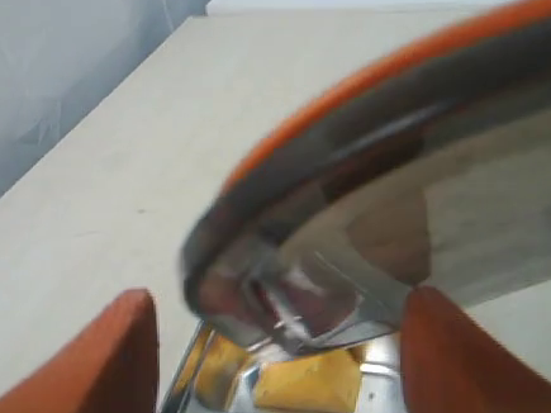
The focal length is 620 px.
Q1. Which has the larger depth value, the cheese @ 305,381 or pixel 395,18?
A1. My answer is pixel 395,18.

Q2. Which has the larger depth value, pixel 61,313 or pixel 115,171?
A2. My answer is pixel 115,171.

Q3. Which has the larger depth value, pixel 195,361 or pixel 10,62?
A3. My answer is pixel 10,62.

